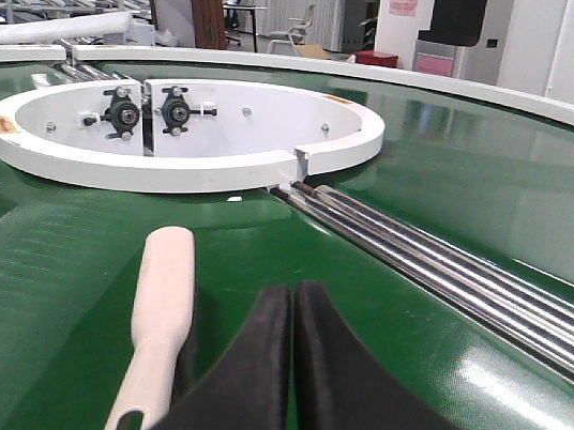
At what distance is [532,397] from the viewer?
14.52 inches

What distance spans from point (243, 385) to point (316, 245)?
0.479 metres

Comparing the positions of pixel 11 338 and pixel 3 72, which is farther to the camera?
pixel 3 72

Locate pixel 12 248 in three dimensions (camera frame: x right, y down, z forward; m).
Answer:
(-0.258, 0.031, 0.503)

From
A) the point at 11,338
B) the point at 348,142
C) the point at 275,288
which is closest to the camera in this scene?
the point at 275,288

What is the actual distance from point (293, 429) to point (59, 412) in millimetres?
142

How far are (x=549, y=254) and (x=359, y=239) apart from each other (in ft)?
0.688

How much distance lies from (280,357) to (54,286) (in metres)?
0.413

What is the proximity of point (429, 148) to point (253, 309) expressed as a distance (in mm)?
899

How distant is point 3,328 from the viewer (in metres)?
0.398

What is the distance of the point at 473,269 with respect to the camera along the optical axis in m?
0.538

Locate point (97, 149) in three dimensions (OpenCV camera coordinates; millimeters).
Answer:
(-372, -131, 1041)

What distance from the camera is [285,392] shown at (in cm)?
9.8

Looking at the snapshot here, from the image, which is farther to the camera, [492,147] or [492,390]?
[492,147]

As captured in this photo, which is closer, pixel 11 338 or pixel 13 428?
pixel 13 428

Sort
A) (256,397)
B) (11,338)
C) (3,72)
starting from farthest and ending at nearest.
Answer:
(3,72) > (11,338) > (256,397)

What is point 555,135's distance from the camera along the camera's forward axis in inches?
44.00

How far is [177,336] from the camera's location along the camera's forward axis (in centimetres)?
31.1

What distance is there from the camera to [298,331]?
4.07 inches

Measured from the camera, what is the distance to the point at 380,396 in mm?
75

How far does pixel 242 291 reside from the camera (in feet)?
1.528

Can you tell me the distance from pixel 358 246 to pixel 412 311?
0.127 meters

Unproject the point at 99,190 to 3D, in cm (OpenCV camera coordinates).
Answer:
(-22.6, -2.9, 63.8)
